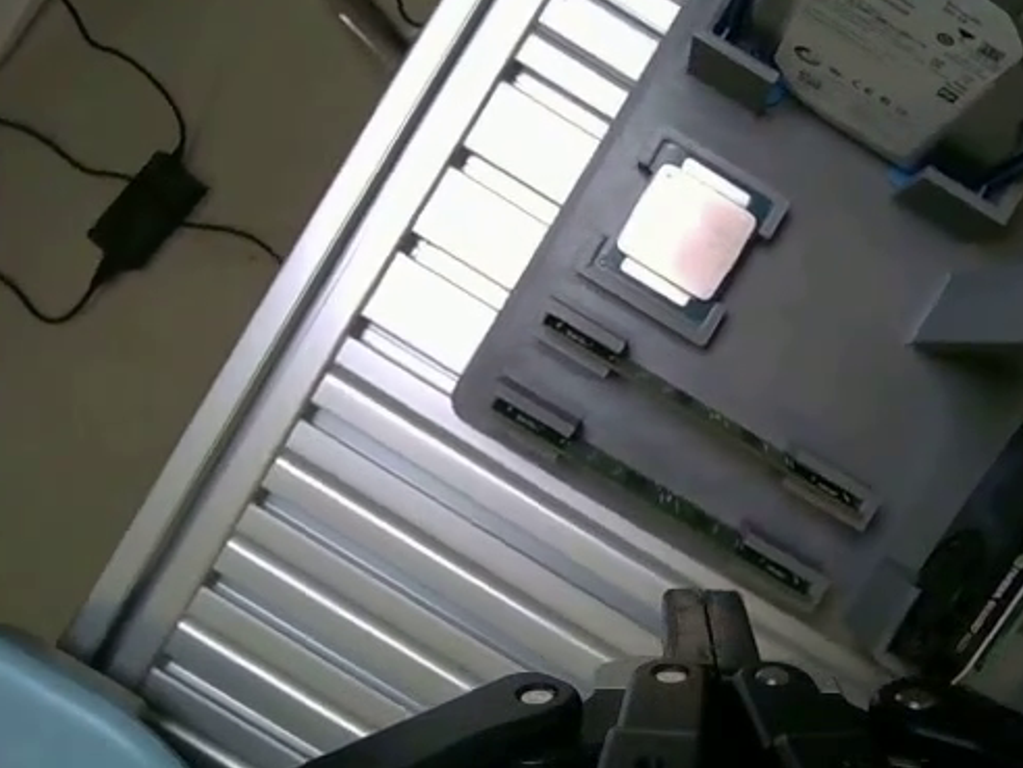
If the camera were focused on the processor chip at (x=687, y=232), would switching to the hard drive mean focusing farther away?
no

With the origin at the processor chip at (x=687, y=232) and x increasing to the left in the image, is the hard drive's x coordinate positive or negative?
negative

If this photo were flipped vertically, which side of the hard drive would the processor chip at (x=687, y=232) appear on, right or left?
left

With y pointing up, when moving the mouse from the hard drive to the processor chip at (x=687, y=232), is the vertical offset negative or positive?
negative

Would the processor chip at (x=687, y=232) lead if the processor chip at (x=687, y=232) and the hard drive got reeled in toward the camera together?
no

